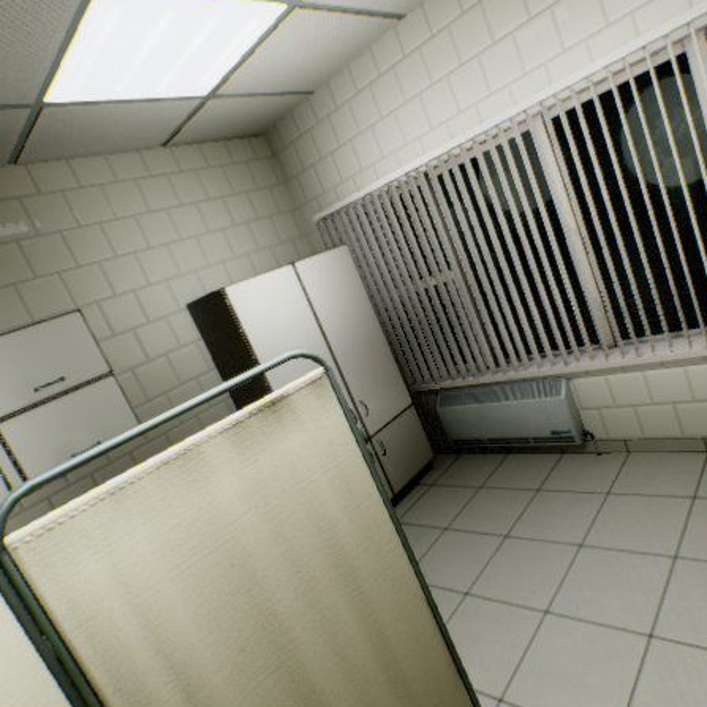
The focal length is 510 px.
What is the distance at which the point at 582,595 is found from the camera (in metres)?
2.46

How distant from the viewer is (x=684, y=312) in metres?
2.98

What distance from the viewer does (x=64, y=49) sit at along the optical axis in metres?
2.39

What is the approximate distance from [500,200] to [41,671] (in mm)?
3418

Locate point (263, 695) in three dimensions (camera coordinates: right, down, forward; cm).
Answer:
(-24, 94, 145)

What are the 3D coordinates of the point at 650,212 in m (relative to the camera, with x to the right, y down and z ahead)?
(1.64, -0.78, 2.61)

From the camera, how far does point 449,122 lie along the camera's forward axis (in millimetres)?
3364

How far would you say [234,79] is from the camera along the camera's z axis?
3.28 meters

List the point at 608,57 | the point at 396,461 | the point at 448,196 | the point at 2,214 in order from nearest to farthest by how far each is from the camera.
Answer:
the point at 608,57
the point at 2,214
the point at 448,196
the point at 396,461

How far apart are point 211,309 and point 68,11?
1.84 m

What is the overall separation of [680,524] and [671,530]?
0.23 feet

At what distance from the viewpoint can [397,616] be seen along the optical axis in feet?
5.56

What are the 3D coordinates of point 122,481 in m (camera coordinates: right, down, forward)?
(-0.55, 0.31, 1.30)

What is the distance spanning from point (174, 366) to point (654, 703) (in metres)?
3.38

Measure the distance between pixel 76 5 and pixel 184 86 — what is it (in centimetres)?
104

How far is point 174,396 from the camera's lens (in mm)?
3816

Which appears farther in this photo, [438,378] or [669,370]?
[438,378]

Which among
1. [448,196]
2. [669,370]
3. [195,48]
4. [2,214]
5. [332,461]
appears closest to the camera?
[332,461]

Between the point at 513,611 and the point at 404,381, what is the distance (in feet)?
7.01

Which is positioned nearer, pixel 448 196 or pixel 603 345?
pixel 603 345

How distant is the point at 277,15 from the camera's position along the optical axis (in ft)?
8.82

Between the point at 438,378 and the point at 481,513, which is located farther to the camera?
the point at 438,378

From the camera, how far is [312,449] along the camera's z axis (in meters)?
1.58
